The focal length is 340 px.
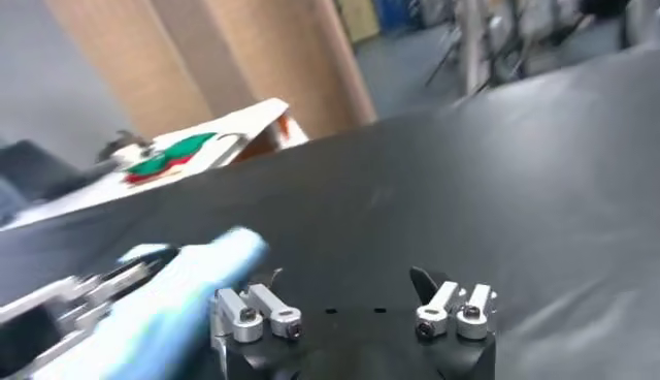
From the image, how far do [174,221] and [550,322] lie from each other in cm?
56.3

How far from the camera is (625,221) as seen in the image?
27.9cm

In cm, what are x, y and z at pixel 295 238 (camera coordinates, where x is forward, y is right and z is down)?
(42.3, -4.6, 5.2)

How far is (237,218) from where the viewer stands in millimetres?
523

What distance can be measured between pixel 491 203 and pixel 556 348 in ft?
0.562

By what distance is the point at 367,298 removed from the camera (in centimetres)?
30.0

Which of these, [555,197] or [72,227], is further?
[72,227]

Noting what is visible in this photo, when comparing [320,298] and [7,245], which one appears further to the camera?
[7,245]

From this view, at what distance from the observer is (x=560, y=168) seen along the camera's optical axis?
36.8 cm

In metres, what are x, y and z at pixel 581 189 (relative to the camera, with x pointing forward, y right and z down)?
(0.329, 0.244, -0.007)

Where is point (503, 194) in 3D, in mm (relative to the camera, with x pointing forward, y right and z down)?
(362, 184, -2)

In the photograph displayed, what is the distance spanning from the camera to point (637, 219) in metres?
0.277

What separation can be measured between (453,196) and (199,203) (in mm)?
454

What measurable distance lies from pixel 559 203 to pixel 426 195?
0.136 m

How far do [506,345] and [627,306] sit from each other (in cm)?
8.2

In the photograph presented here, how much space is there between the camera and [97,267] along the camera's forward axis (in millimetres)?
539

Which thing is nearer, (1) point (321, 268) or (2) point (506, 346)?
(2) point (506, 346)

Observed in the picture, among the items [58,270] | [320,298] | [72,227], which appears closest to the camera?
[320,298]

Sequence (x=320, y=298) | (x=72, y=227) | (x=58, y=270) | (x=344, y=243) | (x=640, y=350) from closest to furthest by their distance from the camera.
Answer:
(x=640, y=350) → (x=320, y=298) → (x=344, y=243) → (x=58, y=270) → (x=72, y=227)

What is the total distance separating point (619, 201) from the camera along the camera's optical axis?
29.9 centimetres

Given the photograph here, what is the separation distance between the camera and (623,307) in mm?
220

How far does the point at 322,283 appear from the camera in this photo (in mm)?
336

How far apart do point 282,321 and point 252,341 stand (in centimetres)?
1.5
